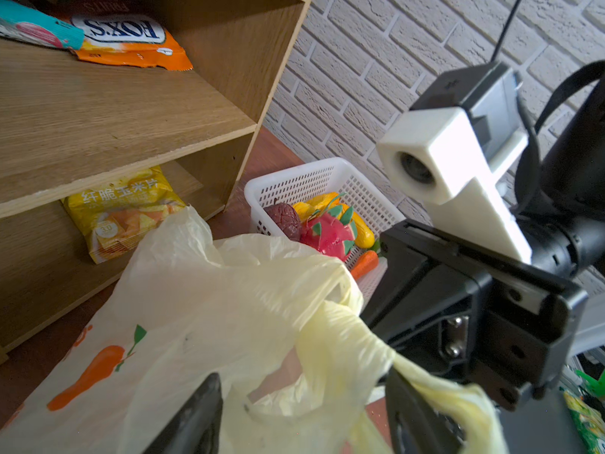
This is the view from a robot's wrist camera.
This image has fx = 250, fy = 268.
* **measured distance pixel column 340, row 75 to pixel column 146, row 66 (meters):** 0.492
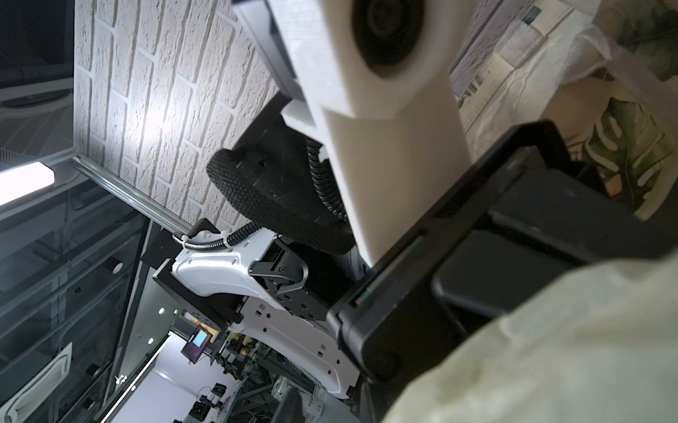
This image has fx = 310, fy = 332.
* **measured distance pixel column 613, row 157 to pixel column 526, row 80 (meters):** 0.189
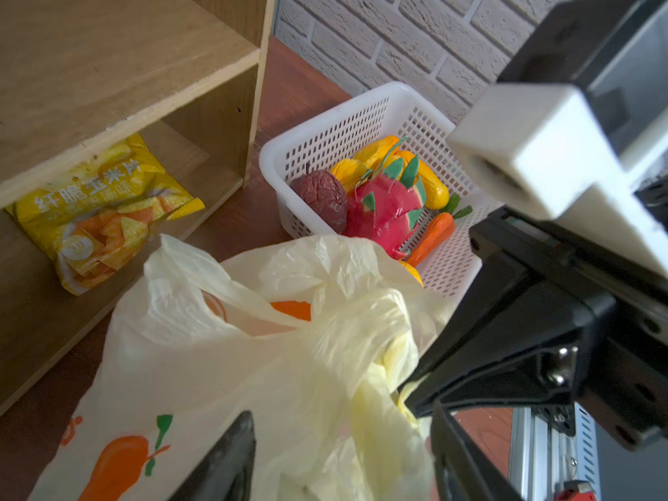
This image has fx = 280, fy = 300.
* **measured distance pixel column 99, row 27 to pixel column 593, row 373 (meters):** 0.342
